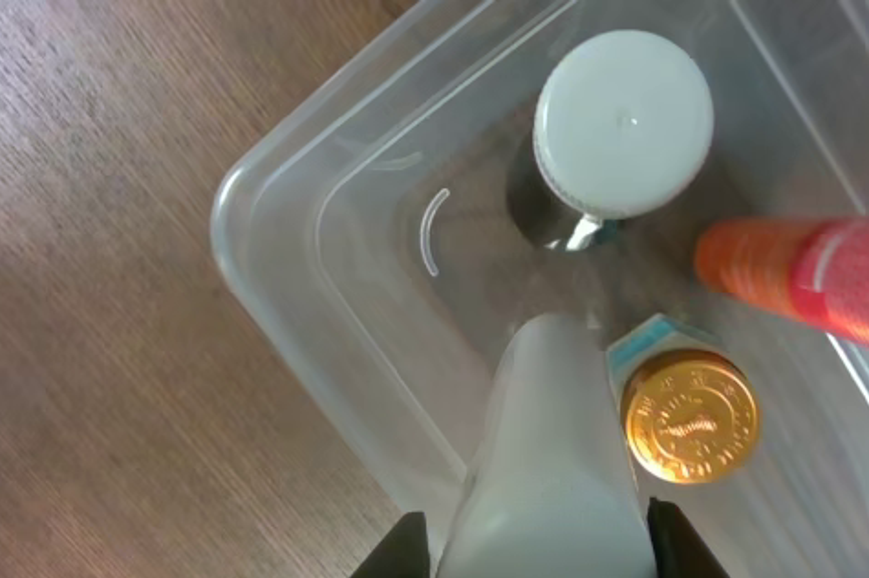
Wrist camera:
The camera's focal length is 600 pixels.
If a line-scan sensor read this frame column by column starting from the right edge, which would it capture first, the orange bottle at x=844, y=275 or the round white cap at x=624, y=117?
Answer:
the orange bottle
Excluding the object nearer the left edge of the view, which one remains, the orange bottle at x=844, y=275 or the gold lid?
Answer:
the orange bottle
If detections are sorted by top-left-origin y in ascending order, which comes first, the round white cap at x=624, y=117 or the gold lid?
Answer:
the round white cap
